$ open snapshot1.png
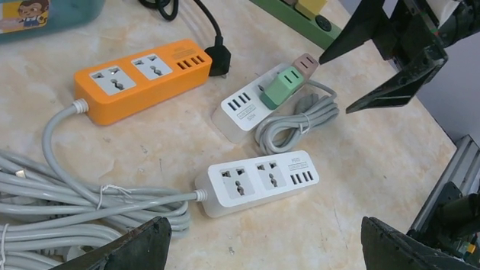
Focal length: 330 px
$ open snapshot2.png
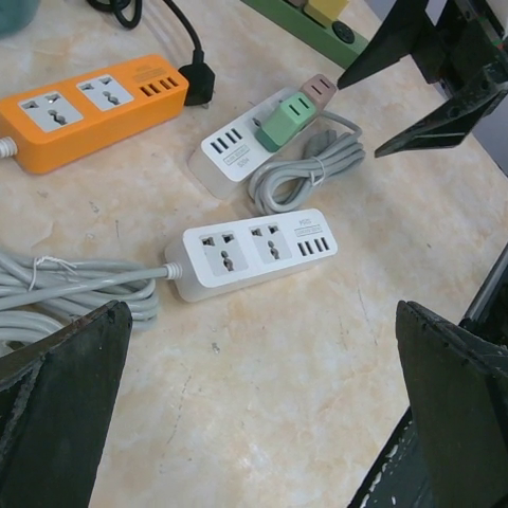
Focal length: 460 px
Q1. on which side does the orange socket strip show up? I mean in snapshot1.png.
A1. Left

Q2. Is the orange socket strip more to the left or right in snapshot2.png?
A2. Left

